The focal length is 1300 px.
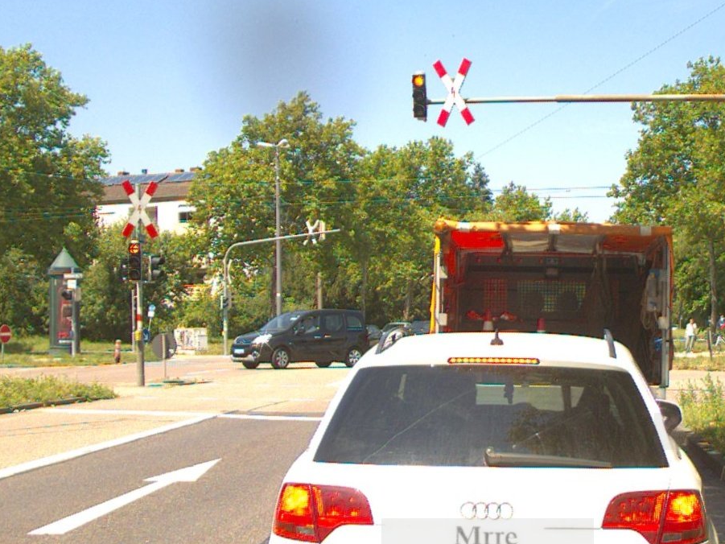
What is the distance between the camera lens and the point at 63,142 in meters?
72.2

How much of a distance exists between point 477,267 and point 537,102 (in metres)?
10.6

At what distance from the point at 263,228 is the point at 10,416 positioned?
181ft

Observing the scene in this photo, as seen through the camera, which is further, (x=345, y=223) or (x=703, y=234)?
(x=345, y=223)

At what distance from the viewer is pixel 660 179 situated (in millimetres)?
67858

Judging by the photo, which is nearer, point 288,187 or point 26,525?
point 26,525

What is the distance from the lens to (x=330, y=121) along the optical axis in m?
77.1

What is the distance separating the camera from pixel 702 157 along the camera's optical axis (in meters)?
60.5

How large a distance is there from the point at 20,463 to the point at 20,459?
0.39m

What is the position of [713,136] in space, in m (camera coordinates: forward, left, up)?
(60.90, -16.72, 6.22)

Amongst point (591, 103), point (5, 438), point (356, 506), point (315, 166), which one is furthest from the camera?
point (315, 166)

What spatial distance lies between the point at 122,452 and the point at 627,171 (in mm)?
55813

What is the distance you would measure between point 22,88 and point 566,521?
7002 centimetres

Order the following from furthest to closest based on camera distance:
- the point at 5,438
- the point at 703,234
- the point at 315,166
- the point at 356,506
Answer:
the point at 315,166 → the point at 703,234 → the point at 5,438 → the point at 356,506

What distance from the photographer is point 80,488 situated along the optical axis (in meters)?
12.0

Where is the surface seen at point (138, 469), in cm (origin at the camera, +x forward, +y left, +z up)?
(1355, 226, -192)

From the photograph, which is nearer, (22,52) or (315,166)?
(22,52)

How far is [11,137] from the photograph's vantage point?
7344 centimetres

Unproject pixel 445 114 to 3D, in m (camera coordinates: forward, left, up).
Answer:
(25.91, -1.66, 2.98)

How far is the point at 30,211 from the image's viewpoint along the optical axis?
7682 centimetres

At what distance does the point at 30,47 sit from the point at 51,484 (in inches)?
2514

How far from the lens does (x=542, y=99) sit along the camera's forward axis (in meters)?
25.0

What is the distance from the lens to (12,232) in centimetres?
6923
